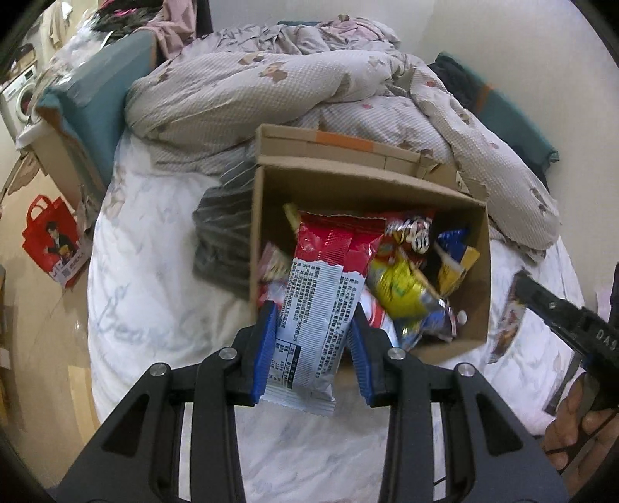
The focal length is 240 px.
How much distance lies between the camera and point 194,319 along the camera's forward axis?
255 mm

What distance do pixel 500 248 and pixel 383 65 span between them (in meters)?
0.490

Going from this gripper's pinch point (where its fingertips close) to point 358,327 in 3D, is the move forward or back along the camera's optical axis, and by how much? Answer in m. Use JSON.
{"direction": "back", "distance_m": 0.038}

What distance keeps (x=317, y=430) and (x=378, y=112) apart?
1.861ft

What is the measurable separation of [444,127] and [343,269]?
528 millimetres

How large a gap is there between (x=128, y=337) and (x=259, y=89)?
0.395 meters

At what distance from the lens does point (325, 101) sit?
0.410 m

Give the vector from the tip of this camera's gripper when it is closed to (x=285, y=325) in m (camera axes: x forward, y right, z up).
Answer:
(-0.018, -0.012, -0.003)

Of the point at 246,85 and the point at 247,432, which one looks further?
the point at 246,85

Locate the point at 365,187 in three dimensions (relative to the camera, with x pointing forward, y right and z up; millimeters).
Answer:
(219, 51, 59)

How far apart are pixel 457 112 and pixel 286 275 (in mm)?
596

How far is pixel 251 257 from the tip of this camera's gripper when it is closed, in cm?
6.7

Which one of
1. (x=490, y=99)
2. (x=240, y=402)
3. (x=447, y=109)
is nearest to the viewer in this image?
(x=240, y=402)

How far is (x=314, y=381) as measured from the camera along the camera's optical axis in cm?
10.7

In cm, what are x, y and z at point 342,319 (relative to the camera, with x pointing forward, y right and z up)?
(10.8, 1.5, -3.4)

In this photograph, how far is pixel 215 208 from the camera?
0.271 meters

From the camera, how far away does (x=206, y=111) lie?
306mm

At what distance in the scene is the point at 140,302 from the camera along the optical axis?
24.4 cm

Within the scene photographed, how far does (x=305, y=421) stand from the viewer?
22.2cm

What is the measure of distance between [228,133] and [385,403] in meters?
0.405

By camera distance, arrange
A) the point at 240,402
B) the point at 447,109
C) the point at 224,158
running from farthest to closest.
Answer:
1. the point at 447,109
2. the point at 224,158
3. the point at 240,402

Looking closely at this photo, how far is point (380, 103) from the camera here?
0.456 metres

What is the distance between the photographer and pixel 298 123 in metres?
0.411

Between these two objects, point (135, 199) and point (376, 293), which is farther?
point (135, 199)

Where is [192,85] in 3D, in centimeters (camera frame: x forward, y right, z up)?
(32.2, -21.9, 30.0)

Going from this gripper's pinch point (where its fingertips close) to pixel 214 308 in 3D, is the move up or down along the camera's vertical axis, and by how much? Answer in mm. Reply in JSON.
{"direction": "down", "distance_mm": 39}

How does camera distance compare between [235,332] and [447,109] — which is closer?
[235,332]
